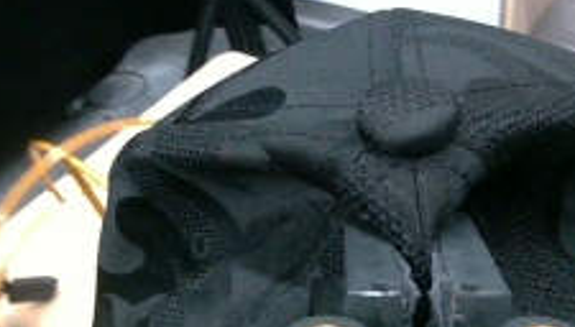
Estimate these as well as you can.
Query: Locate the cap and estimate the distance from the camera (cm).
Result: (238,185), 13.4 cm
Query: Tell me how far it is between the spot at (152,1) and the spot at (47,60).
Result: 40.0 cm
